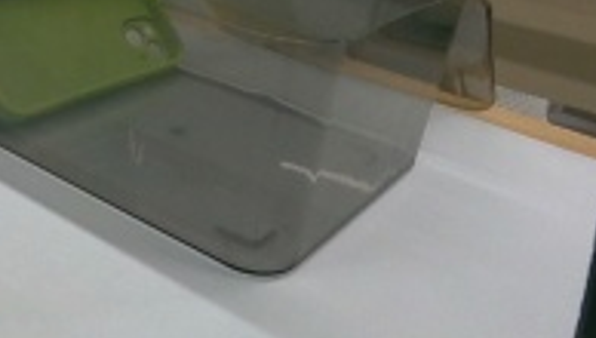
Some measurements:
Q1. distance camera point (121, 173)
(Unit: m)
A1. approximately 0.28 m

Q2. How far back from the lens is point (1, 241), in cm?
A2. approximately 26 cm

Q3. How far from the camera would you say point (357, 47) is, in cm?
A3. approximately 24 cm

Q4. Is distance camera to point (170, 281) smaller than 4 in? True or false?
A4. false

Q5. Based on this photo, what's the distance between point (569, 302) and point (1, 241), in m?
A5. approximately 0.24 m

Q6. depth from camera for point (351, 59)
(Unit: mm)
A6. approximately 239 mm

